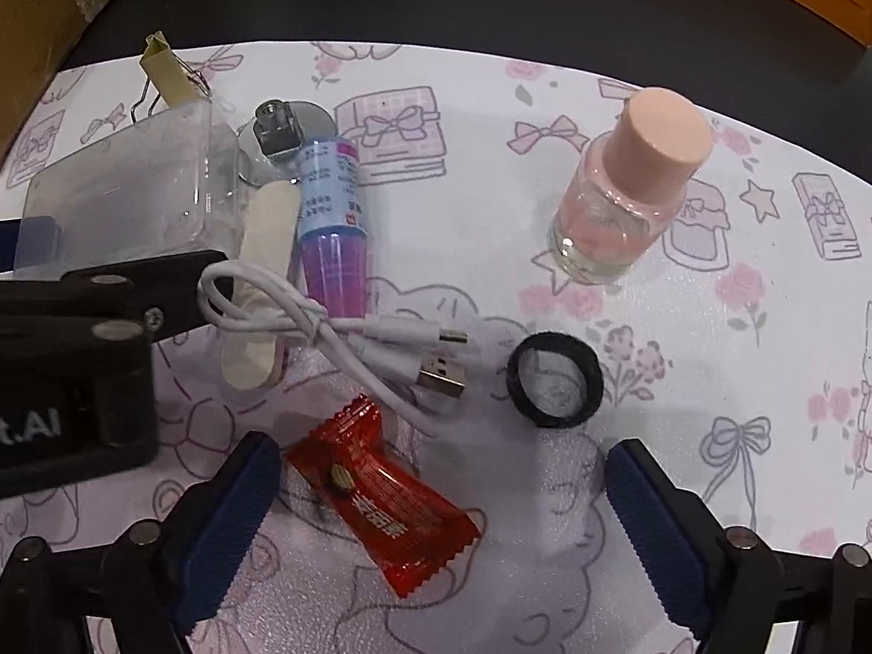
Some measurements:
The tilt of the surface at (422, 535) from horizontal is 11 deg.
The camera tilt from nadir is 15 deg.
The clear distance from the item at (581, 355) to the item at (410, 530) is 29 millimetres.
